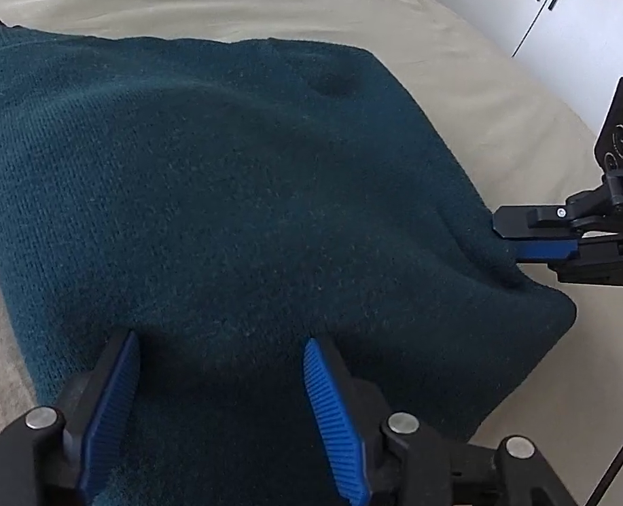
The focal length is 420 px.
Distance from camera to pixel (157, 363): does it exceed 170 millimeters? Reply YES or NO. NO
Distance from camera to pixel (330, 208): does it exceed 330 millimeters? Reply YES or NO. NO
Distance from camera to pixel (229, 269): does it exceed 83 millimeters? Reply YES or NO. YES
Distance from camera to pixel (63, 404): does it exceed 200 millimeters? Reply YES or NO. NO
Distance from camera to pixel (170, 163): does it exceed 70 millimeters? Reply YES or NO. YES
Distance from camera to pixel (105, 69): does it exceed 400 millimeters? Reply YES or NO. NO
